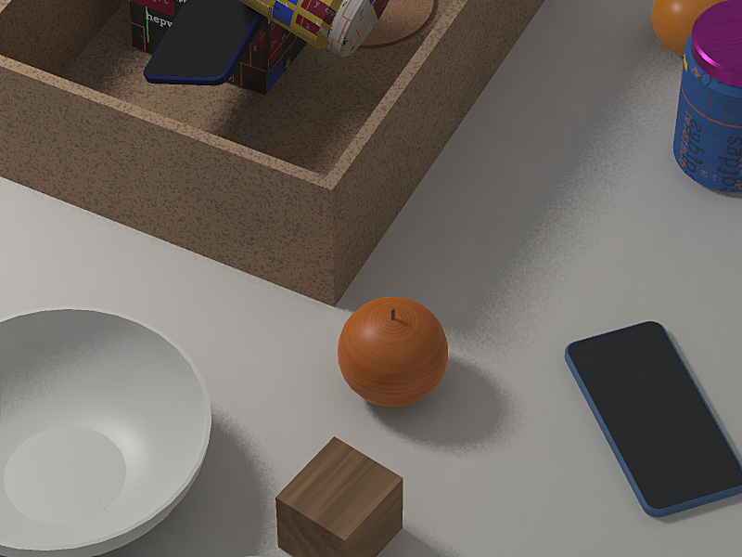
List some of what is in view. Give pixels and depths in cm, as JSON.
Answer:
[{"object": "block", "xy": [339, 506], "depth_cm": 161.3}]

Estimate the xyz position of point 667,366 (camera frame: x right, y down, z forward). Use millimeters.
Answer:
(203, 60, 1747)

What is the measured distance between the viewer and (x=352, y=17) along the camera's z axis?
5.856 ft

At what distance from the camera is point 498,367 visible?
1757mm

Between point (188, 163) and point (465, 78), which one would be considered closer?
point (188, 163)

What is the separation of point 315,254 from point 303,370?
0.263 feet

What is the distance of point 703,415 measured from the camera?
171.9 centimetres

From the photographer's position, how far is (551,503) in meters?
1.68

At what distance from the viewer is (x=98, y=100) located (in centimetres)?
175.9

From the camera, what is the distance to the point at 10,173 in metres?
1.87

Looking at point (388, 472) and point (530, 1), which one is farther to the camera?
point (530, 1)

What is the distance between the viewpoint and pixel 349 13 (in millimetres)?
1785

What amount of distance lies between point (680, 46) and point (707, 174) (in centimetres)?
12.6

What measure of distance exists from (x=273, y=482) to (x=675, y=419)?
274mm

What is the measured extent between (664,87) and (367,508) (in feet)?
1.60

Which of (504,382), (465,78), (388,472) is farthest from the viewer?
(465,78)

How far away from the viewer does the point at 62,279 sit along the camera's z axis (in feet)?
5.94

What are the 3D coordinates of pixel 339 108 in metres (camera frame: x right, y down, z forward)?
(-0.024, -0.128, 1.918)
